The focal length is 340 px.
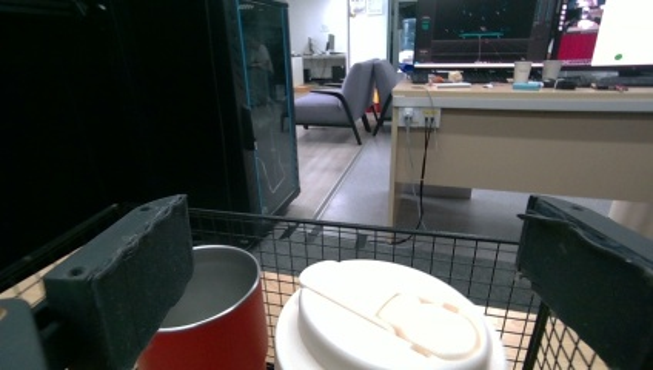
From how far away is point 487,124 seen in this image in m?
1.332

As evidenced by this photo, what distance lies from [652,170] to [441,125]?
77.5cm

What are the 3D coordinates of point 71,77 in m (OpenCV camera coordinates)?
(-0.848, -0.362, 1.109)

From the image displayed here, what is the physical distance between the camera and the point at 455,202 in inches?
81.71

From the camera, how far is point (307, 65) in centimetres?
501.9

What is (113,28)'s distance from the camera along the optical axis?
1129mm

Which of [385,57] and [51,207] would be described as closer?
[51,207]

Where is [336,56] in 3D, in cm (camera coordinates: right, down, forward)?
(16.5, -187.2, 482.2)

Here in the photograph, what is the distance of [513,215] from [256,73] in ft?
5.247

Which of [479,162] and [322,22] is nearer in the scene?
[479,162]

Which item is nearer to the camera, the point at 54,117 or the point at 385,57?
the point at 54,117

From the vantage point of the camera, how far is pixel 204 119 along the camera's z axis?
1.280 meters

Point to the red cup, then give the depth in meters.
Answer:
(208,324), 0.177 meters

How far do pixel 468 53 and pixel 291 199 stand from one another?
3.996 feet

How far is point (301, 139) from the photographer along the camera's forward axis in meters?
3.526

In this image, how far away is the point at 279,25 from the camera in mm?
1619

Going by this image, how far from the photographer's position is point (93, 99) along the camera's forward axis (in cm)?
118.0

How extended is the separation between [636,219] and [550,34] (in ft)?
3.262
